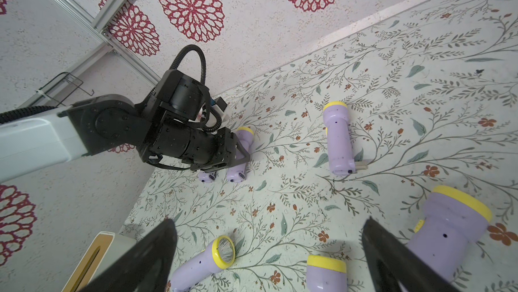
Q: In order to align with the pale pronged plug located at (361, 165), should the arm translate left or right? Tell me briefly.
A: Easy: right.
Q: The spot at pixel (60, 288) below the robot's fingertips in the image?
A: Yes.
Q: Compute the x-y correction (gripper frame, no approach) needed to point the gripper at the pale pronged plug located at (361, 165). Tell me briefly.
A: It's 0.136 m right and 0.092 m down.
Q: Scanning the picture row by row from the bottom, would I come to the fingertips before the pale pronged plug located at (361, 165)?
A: Yes.
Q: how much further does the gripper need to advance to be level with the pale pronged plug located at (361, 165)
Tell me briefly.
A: It's 0.168 m.
